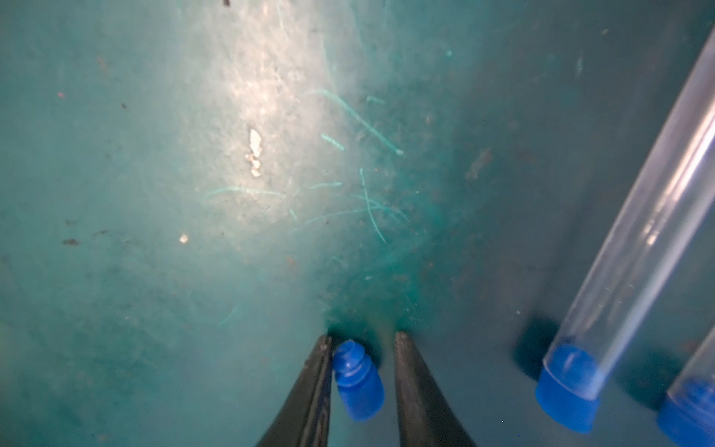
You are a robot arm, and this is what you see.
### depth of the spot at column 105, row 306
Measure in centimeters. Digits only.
10.1

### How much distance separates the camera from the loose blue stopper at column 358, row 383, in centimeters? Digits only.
8.9

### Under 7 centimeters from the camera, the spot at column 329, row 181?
No.

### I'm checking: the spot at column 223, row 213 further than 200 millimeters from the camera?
No.

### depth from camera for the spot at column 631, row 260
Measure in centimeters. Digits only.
8.2

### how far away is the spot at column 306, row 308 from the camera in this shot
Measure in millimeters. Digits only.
95

